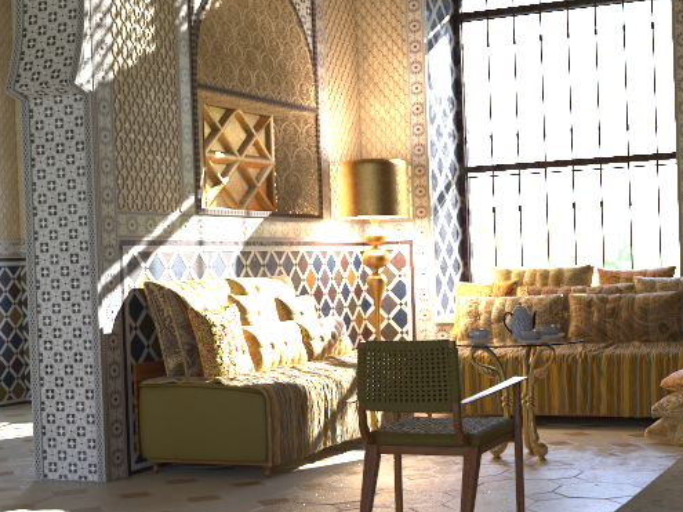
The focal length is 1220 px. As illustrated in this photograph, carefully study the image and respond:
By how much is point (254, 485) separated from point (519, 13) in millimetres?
7425

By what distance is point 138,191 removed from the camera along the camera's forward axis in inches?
410

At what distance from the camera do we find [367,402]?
23.6 feet

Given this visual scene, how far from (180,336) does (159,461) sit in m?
1.05

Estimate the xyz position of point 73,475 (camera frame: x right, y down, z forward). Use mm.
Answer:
(-2147, 1767, 9947)

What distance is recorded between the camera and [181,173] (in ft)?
36.0

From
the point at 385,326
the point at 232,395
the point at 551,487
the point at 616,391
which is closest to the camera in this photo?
the point at 551,487

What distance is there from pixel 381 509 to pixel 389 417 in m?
3.32

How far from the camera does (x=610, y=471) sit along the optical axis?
30.4 feet

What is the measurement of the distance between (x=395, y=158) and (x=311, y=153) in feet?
4.16

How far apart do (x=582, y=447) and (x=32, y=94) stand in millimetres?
5477

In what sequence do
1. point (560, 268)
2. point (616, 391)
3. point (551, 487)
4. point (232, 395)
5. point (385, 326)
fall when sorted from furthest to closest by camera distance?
point (385, 326), point (560, 268), point (616, 391), point (232, 395), point (551, 487)

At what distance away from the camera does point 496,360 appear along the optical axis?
10115mm

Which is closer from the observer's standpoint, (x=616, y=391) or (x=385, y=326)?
(x=616, y=391)

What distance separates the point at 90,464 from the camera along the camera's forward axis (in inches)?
389

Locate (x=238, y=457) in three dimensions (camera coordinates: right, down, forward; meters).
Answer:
(-0.82, 1.60, 9.71)

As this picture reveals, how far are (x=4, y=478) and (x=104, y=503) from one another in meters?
1.74

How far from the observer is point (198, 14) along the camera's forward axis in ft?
37.2

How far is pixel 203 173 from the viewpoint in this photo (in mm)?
11707

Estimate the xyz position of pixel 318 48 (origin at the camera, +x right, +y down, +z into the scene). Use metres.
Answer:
(-0.25, -2.26, 13.44)

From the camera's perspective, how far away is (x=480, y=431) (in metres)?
7.18

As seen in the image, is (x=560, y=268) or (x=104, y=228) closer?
(x=104, y=228)

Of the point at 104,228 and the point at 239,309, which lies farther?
the point at 239,309
